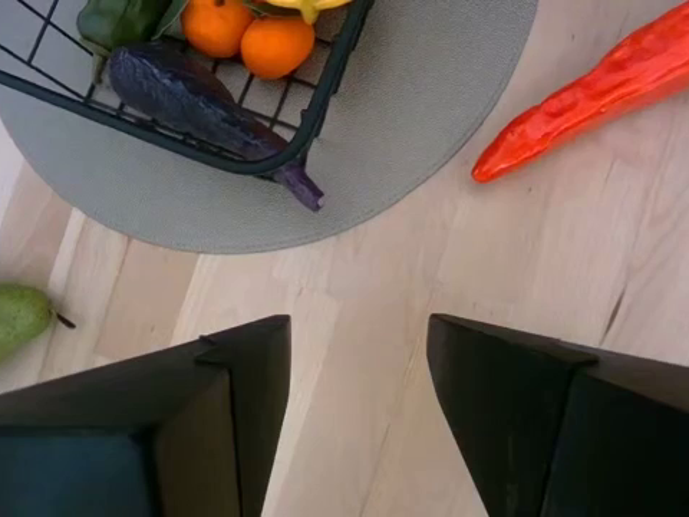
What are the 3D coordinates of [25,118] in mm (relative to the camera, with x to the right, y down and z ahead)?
(-236, -104, 327)

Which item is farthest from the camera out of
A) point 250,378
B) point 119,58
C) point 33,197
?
point 33,197

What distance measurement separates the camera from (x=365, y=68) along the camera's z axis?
31.1cm

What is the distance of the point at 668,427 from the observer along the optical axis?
0.147 feet

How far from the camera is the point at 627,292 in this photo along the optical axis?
286mm

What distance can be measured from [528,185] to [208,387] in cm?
28.8

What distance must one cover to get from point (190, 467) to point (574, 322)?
285 mm

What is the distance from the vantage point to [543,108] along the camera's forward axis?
0.28 metres

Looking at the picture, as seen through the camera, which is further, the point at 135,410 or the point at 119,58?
the point at 119,58

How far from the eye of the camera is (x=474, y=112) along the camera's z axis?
30.5 cm

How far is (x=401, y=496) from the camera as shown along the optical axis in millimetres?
276

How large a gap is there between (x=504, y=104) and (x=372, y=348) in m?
0.18

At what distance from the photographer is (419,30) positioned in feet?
1.03

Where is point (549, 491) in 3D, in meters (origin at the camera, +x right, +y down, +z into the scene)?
(0.027, 0.031, 0.062)

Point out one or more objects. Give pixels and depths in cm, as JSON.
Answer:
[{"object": "carrot", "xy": [612, 79], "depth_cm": 26.9}]

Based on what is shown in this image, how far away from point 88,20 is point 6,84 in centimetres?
11.5

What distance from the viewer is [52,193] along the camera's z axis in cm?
32.0

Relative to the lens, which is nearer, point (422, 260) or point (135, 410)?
point (135, 410)
